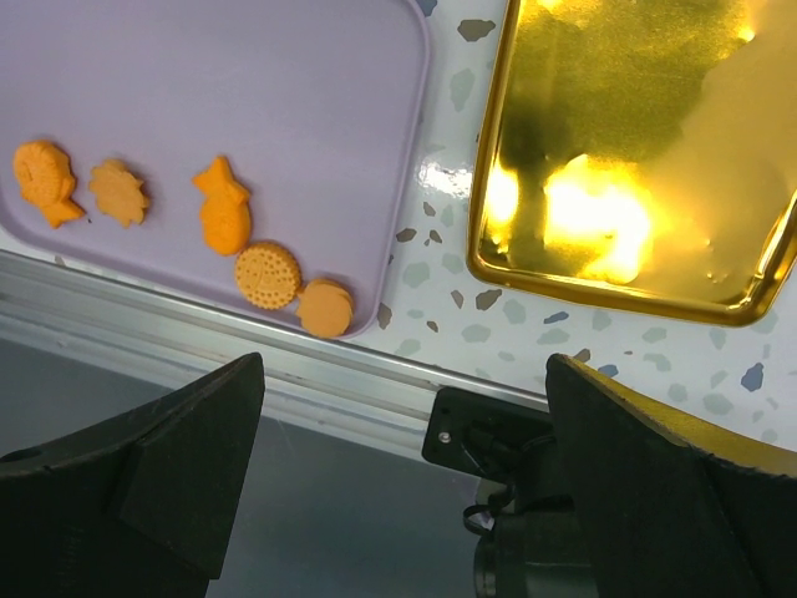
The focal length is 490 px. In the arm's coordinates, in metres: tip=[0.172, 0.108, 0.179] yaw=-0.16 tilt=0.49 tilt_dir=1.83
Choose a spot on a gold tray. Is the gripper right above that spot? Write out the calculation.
Gold tray: at (623, 150)
Spot straight below the gripper: (465, 222)
Gap right in the image ≈ 0.084 m
Gap up in the image ≈ 0.045 m
Image right, in the arm's axes = (cos(yaw), sin(yaw)) = (cos(-0.16), sin(-0.16)) = (0.987, -0.159)
Image up, in the arm's axes = (-sin(yaw), cos(yaw)) = (0.159, 0.987)
Move = gap right · image right + gap up · image up = 0.084 · (0.987, -0.159) + 0.045 · (0.159, 0.987) = (0.090, 0.031) m
Target = tip + move = (0.172, 0.108) + (0.090, 0.031) = (0.262, 0.139) m
Length of the move = √(0.090² + 0.031²) = 0.095 m
Lined up (within 0.02 m)? 0.095 ≥ 0.02, so no
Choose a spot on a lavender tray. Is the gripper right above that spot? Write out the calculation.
Lavender tray: at (249, 74)
Spot straight below the gripper: (465, 222)
Gap right in the image ≈ -0.132 m
Gap up in the image ≈ 0.083 m
Image right, in the arm's axes = (cos(yaw), sin(yaw)) = (cos(-0.16), sin(-0.16)) = (0.987, -0.159)
Image up, in the arm's axes = (-sin(yaw), cos(yaw)) = (0.159, 0.987)
Move = gap right · image right + gap up · image up = -0.132 · (0.987, -0.159) + 0.083 · (0.159, 0.987) = (-0.117, 0.103) m
Target = tip + move = (0.172, 0.108) + (-0.117, 0.103) = (0.055, 0.211) m
Length of the move = √((-0.117)² + 0.103²) = 0.156 m
Lined up (within 0.02 m)? 0.156 ≥ 0.02, so no
